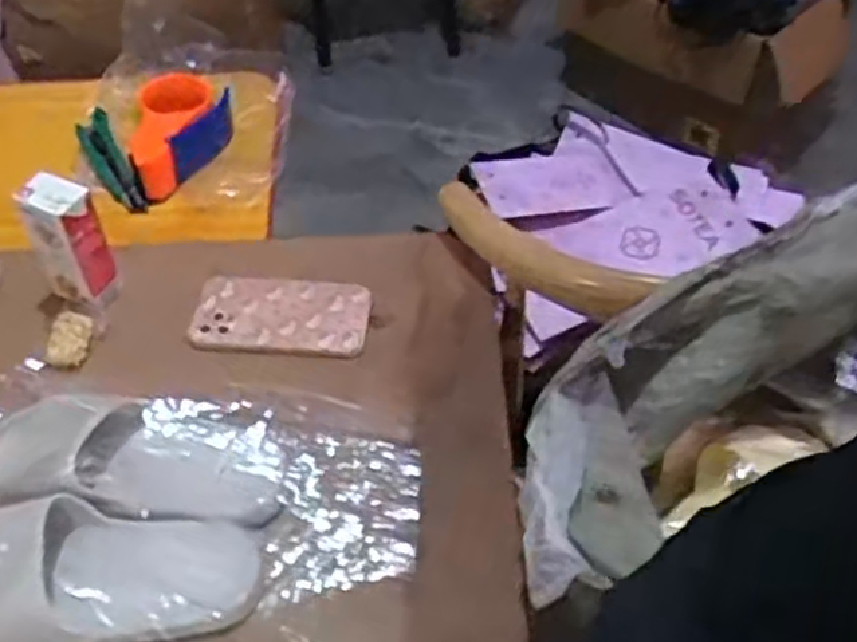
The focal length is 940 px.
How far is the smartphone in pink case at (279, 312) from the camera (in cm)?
89.3
